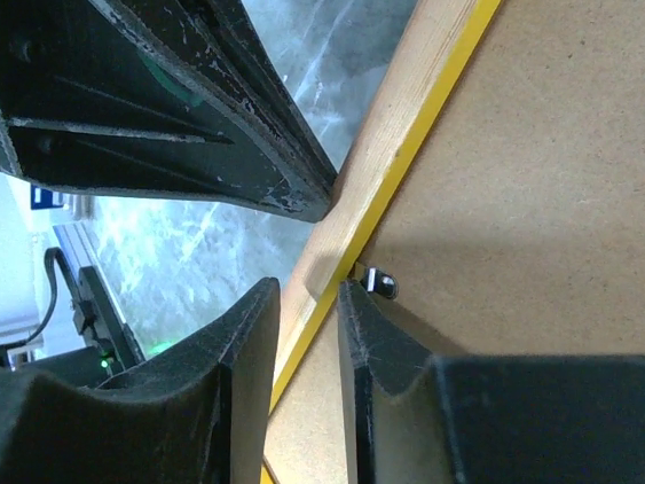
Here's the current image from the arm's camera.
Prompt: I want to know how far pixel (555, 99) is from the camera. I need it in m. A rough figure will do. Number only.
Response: 0.10

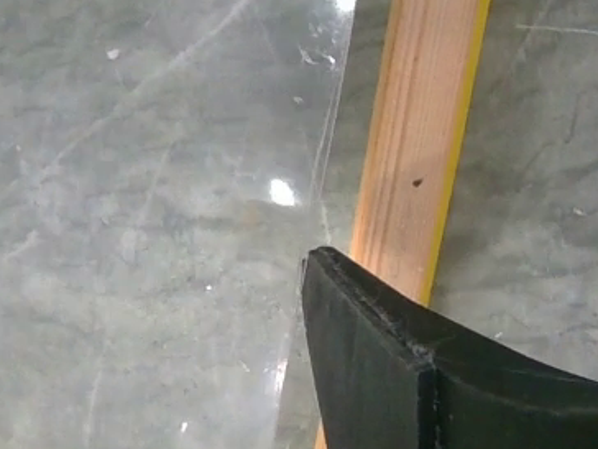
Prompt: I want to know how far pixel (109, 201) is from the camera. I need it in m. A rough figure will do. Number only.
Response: 0.21

